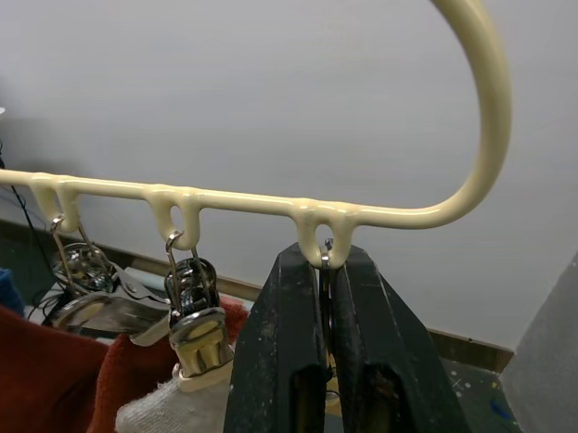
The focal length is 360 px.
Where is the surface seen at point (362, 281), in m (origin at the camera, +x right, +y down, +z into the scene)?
(0.015, 0.014, 0.076)

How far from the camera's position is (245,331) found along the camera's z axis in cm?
6.8

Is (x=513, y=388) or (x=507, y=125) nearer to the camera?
(x=507, y=125)

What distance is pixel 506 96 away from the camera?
0.211 feet

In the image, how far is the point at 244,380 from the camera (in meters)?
0.06

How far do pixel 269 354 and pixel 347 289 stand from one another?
0.02 m

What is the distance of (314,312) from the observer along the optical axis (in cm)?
6.8

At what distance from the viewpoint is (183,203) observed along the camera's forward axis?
0.09m

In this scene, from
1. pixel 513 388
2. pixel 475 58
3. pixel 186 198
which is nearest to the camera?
pixel 475 58

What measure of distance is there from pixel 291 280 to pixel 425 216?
3.0cm

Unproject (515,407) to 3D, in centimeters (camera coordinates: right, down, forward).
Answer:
(54.8, 46.3, 87.1)

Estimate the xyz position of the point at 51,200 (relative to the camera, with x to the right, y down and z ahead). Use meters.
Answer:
(-0.065, -0.004, 0.098)

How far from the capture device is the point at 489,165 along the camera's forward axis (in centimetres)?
6.7

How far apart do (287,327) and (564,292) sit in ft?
2.95

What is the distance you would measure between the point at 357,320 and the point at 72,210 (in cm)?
8.0

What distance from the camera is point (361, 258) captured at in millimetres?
82

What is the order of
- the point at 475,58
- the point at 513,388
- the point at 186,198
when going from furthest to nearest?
the point at 513,388
the point at 186,198
the point at 475,58

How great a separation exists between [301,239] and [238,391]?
0.04 m

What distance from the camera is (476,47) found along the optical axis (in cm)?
6.3

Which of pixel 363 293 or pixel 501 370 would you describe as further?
pixel 501 370

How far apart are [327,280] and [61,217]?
7.5 cm

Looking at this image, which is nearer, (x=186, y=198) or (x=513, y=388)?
(x=186, y=198)

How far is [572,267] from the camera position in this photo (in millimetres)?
723
